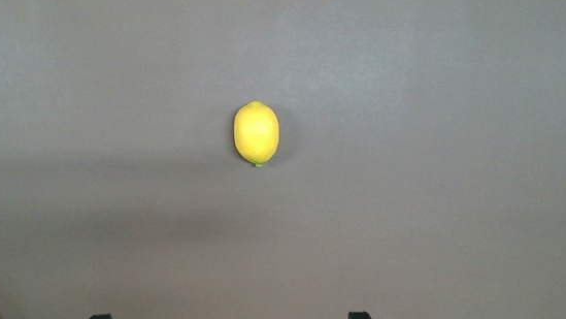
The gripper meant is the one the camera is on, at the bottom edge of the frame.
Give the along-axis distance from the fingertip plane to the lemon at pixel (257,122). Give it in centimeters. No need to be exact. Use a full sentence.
Looking down the gripper's axis, the fingertips are behind the lemon at pixel (257,122) by 39 cm.
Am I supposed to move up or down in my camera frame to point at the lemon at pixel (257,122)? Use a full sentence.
As shown by the wrist cam, the gripper reaches the lemon at pixel (257,122) in aim by moving up.
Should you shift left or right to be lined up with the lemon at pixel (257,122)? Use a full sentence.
To bring the tool in line with the lemon at pixel (257,122), nudge it right.
